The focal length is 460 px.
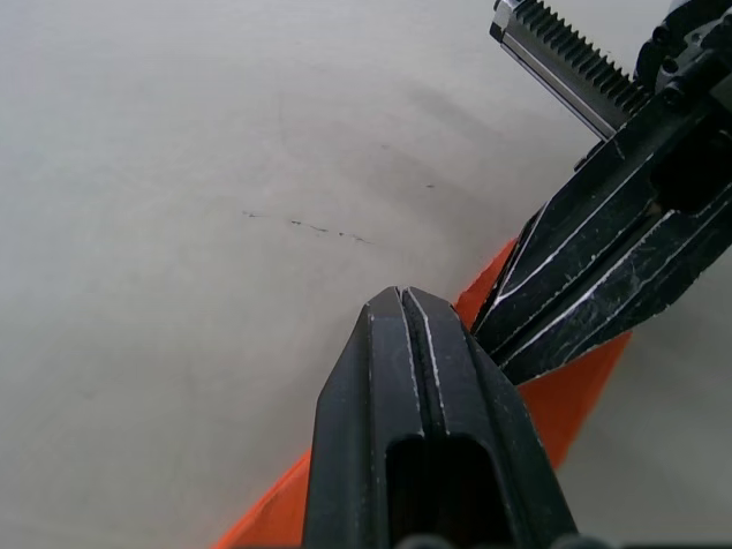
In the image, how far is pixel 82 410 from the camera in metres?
0.09

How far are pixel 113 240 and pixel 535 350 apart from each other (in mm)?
97

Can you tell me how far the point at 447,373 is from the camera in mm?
65

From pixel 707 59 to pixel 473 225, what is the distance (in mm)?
61

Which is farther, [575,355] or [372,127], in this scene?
[372,127]

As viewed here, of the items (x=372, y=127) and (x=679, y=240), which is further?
(x=372, y=127)

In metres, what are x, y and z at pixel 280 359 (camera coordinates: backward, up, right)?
(-0.097, -0.018, -0.018)

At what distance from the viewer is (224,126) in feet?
0.45

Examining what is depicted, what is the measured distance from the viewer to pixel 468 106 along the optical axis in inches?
6.36

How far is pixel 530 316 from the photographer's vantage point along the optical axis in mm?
88

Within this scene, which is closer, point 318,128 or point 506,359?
point 506,359

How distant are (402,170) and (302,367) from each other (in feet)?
0.23

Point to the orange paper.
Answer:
[567, 401]

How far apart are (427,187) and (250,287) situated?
0.06 meters

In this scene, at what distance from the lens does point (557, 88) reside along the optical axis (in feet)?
0.39

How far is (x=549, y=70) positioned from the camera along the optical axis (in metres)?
0.12

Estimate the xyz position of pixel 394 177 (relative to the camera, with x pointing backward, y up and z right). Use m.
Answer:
(-0.135, 0.029, 0.009)

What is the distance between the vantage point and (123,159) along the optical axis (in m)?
0.12
